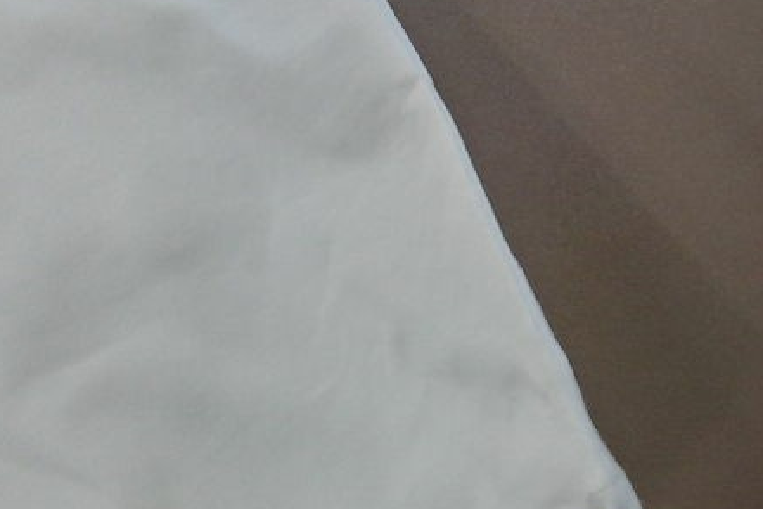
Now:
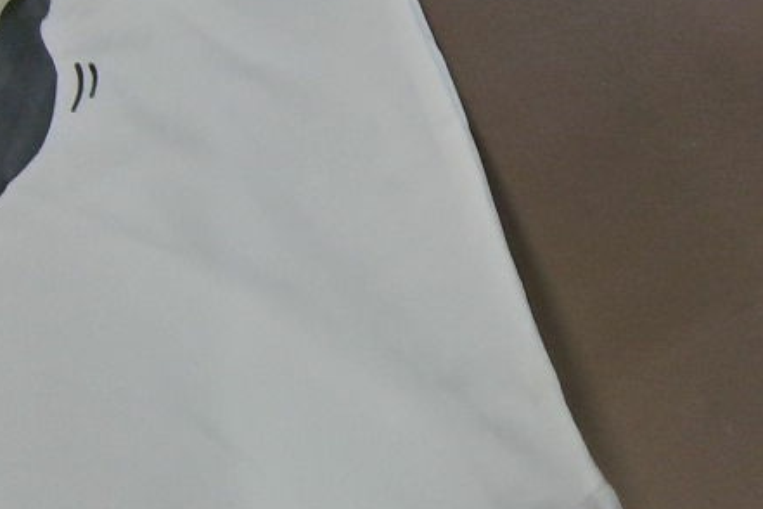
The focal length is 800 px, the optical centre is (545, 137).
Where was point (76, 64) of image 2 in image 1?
out of view
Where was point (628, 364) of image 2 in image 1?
out of view
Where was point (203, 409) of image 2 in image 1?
out of view
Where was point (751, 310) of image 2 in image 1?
out of view
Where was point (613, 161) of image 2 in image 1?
[697, 265]
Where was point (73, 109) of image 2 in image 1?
out of view
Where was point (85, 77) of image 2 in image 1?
out of view
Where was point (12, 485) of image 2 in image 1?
out of view
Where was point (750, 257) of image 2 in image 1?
out of view
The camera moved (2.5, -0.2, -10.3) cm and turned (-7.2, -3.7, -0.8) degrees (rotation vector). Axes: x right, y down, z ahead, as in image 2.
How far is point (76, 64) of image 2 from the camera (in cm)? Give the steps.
Same point in image 1: out of view, so can't triangulate
Depth by eye ≈ 34.1 cm
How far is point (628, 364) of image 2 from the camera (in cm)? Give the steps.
Same point in image 1: out of view, so can't triangulate
Depth by eye ≈ 29.1 cm
